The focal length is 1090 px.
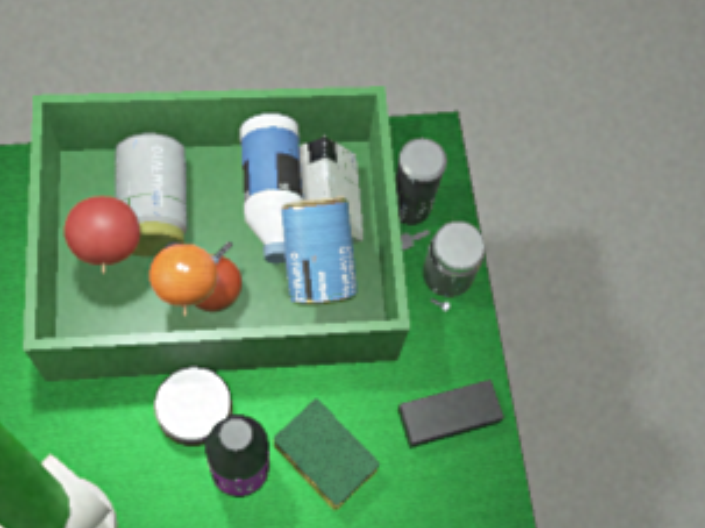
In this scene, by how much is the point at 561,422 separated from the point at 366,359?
2.846ft

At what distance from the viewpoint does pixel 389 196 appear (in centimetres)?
122.4

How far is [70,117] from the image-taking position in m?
1.271

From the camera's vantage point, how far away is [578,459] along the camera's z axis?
1.997m

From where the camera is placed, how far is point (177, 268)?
1153mm

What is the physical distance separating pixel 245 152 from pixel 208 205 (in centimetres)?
11.5

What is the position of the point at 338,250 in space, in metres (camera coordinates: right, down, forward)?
(-0.014, -0.015, 1.157)

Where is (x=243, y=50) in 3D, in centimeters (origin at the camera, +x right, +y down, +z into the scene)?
(-22.7, -44.6, 227.2)

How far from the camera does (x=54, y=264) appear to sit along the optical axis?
1.270m

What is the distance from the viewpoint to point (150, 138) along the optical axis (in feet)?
4.166

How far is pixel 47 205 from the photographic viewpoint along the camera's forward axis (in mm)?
1242

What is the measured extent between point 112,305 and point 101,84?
1052 millimetres

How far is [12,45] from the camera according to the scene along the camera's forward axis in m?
2.237

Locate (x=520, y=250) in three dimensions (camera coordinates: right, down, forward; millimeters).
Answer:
(333, -28, 2146)

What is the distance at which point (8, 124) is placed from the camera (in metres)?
2.170

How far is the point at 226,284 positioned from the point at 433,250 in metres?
0.238
